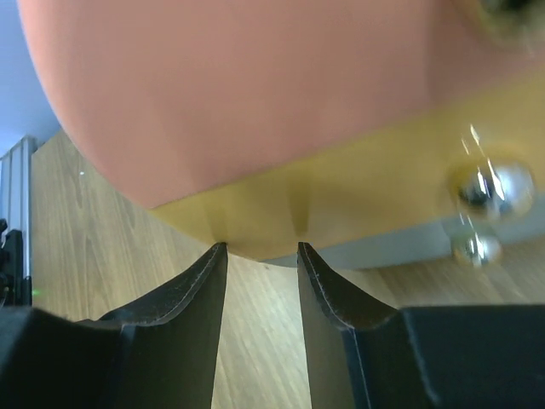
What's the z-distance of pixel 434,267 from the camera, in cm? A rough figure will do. About 23 centimeters
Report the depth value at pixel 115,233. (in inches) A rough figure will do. About 15 inches
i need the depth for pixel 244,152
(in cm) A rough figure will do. About 10 centimeters
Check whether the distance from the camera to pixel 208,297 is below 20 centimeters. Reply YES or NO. YES
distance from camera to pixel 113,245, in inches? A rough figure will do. About 15 inches
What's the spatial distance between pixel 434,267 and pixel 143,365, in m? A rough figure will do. About 0.21 meters
